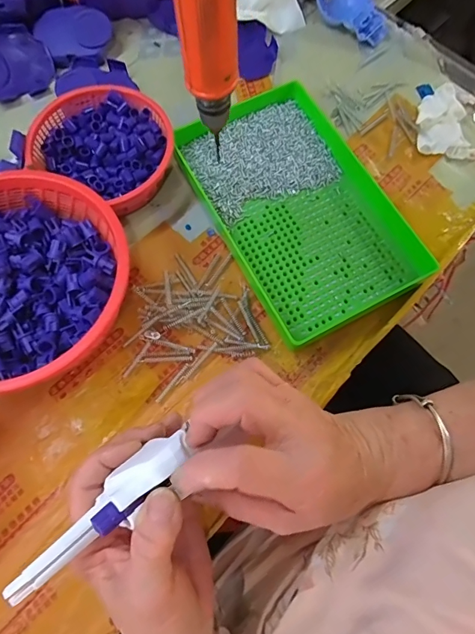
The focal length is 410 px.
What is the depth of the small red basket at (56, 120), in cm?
41.1
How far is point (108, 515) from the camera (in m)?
0.22
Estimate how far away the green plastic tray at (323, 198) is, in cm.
40.0
